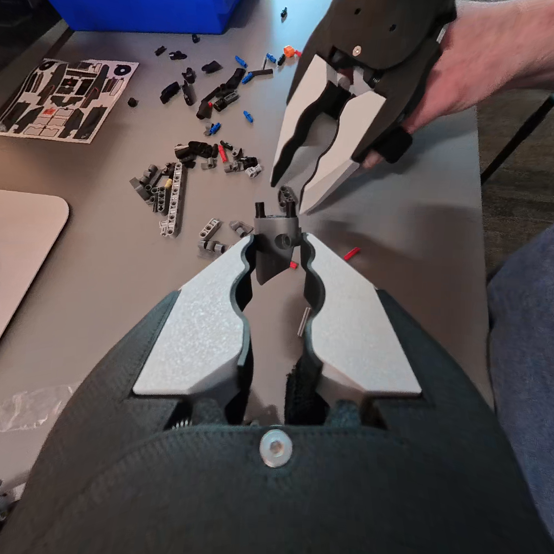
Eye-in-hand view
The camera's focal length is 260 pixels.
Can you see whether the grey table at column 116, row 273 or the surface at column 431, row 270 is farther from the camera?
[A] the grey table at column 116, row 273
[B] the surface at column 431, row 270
[A] the grey table at column 116, row 273
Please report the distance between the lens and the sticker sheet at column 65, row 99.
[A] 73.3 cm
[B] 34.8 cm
[B] 34.8 cm
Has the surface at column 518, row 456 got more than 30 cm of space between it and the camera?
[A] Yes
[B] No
[B] No
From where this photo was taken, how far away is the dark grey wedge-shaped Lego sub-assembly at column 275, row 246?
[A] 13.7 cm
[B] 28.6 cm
[A] 13.7 cm
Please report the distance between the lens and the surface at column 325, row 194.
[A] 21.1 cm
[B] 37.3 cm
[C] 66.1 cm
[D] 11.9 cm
[A] 21.1 cm
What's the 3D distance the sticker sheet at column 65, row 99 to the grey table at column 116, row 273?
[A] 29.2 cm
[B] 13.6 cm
[A] 29.2 cm
